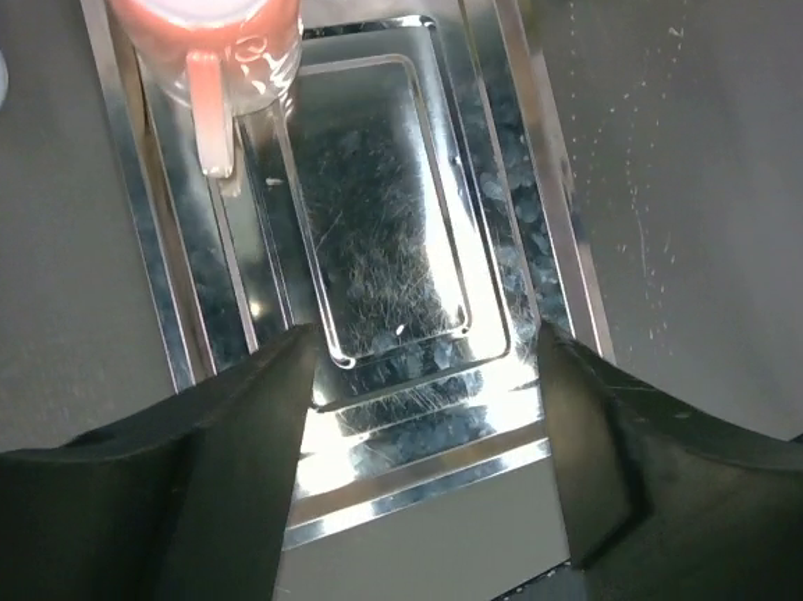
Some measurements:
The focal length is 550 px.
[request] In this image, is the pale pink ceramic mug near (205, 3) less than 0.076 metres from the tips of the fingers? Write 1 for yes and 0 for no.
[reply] 0
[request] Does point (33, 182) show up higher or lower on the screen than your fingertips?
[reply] higher
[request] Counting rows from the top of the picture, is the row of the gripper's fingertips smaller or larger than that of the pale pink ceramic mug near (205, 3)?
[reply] larger
